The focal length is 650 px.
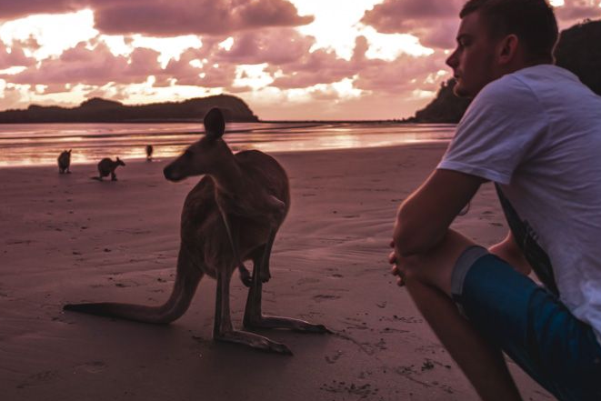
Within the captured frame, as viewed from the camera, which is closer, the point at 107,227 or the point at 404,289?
the point at 404,289

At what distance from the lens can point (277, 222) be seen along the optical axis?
11.8 feet

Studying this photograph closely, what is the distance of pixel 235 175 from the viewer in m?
3.47

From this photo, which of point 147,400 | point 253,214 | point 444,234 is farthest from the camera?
point 253,214

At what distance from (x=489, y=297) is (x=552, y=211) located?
295 mm

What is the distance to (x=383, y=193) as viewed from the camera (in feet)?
29.1

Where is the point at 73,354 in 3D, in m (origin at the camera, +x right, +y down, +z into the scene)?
(-1.05, 0.71, 3.07)

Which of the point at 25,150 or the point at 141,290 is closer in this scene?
the point at 141,290

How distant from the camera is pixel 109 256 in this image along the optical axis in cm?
506

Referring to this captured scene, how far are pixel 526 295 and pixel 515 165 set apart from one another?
0.37 meters

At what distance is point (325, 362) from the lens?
9.91 ft

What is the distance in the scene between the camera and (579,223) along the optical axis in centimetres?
168

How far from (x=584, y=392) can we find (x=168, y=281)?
10.3ft

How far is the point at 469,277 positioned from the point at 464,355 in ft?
0.91

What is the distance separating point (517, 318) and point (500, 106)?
578mm

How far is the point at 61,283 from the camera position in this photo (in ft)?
14.0

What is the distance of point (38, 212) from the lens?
749 centimetres

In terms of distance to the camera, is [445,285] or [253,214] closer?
[445,285]

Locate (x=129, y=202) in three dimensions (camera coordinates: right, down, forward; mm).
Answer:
(-2171, 23, 8404)

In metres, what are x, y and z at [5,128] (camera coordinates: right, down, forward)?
(-25.32, -6.17, 56.97)

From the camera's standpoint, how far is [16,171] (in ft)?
43.6

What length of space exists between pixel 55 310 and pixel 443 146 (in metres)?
18.2

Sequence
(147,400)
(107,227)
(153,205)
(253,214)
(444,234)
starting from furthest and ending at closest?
(153,205) → (107,227) → (253,214) → (147,400) → (444,234)
